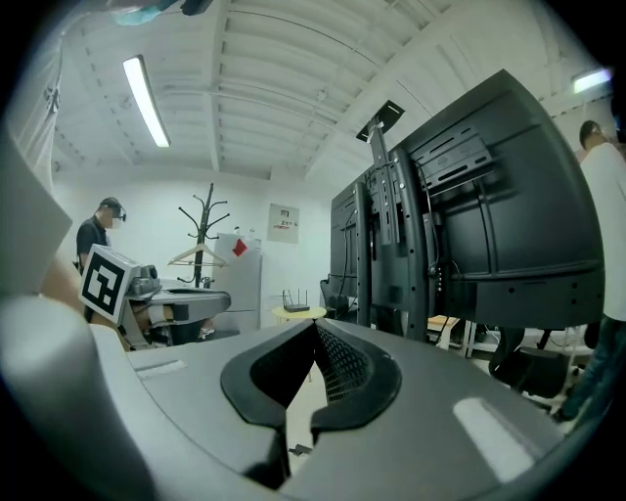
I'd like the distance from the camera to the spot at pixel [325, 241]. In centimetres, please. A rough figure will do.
244 centimetres.

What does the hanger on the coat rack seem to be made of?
The hanger seems to be made of wood.

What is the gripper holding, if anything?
Nothing, it looks empty.

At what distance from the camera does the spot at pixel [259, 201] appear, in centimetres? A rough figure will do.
215 centimetres.

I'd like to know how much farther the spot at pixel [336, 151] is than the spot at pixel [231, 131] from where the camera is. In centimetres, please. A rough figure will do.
46 centimetres.

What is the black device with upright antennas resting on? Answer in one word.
Table

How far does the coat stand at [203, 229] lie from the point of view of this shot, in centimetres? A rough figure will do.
89 centimetres.

